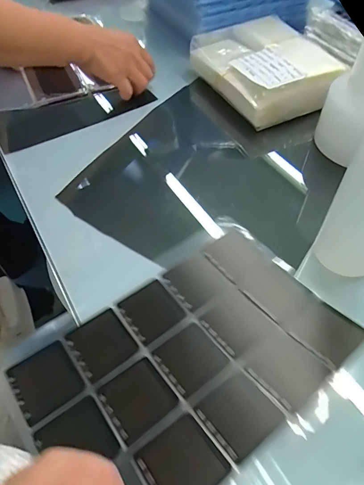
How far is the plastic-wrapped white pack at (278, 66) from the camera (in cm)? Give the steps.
Endpoints: (206, 32), (317, 110)
Actual span ≈ 20.9 cm
Span in the image = √((317 − 206)² + (110 − 32)²) = 136 px
Focal length ≈ 350 px
Distance = focal length × actual span / span in the image = 350 × 20.9 / 136 = 53.8 cm
